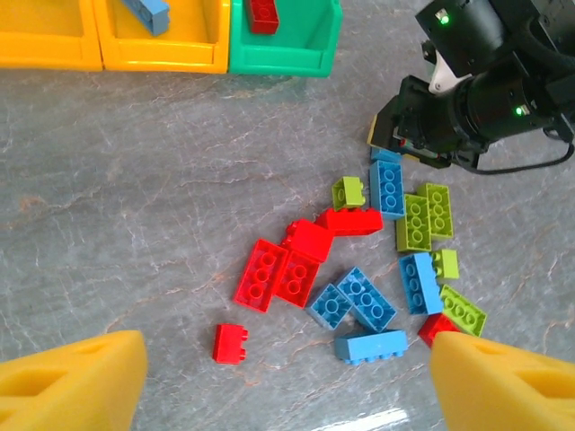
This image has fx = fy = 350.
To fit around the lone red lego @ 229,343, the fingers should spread 2.4 cm.
